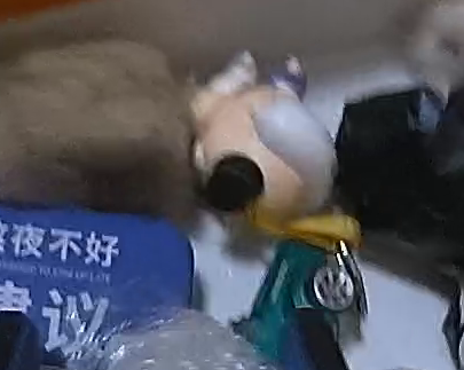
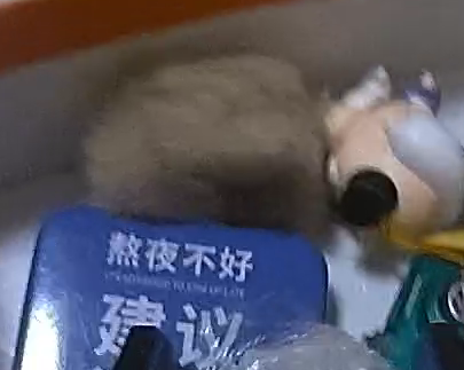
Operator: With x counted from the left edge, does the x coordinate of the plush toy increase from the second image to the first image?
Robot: No.
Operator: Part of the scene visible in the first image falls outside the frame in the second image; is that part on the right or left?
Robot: Right.
